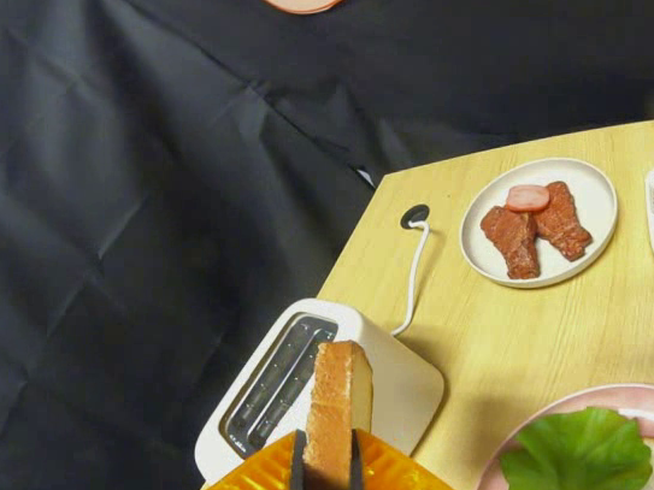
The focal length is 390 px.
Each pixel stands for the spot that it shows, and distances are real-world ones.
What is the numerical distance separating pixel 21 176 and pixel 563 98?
45.49 inches

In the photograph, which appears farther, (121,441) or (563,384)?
(121,441)

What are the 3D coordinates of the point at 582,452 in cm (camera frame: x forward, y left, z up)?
(20.7, -19.0, -17.0)

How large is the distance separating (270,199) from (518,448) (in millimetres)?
960

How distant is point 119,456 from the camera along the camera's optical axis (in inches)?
28.65

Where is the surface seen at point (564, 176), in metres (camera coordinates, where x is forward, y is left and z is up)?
(0.450, -0.312, 0.110)

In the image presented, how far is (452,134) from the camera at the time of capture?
86.4cm

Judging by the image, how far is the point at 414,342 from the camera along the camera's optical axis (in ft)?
1.493

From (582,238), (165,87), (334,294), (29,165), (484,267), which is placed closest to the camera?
(582,238)

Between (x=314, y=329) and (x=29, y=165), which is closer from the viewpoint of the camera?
(x=314, y=329)

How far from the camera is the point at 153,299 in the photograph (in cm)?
89.3

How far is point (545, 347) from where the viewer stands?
0.329 m

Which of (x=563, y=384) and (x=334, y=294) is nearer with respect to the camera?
(x=563, y=384)

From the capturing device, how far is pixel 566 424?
23.8cm

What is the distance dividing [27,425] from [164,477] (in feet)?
1.259

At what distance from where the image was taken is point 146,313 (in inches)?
34.38

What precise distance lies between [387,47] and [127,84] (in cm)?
70.1

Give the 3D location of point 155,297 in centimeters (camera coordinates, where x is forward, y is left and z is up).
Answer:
(89.9, 42.0, -14.3)

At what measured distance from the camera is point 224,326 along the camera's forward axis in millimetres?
1004

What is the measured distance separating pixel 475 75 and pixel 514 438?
691 mm

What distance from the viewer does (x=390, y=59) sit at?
0.740m

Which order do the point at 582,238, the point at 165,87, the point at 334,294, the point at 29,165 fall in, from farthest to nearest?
the point at 165,87, the point at 29,165, the point at 334,294, the point at 582,238

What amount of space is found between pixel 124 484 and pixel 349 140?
1205 mm
